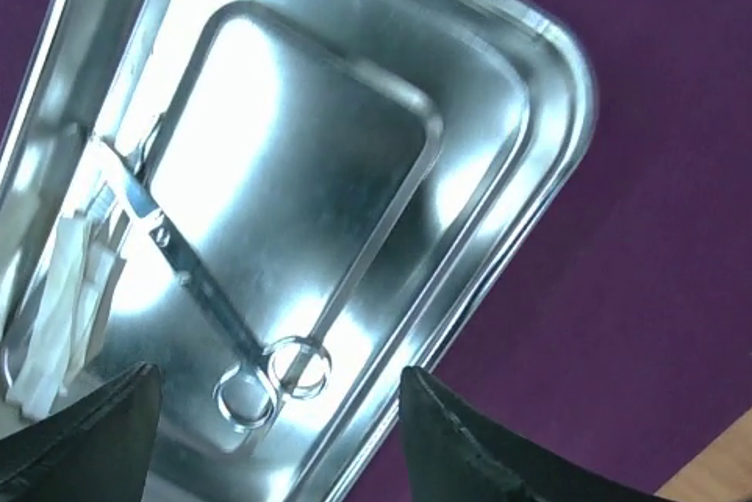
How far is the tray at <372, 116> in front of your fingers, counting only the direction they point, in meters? 0.111 m
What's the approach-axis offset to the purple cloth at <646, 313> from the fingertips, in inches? 2.5 in
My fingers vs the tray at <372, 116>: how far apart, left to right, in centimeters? right by 3.1 cm
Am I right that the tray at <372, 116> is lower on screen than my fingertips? no
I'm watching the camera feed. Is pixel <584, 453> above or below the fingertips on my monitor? below
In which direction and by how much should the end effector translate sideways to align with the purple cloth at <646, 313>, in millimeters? right by 136 mm
